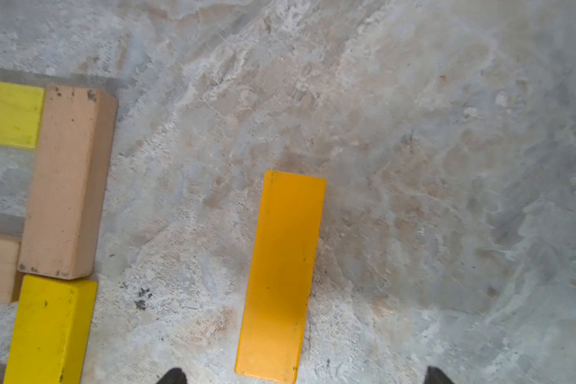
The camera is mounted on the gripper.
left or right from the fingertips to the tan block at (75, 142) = left
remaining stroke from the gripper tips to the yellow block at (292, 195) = 6.9 cm
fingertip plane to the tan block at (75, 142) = 8.9 cm
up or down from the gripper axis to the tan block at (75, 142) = up
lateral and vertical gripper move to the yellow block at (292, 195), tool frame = left by 0.4 cm and up by 2.8 cm
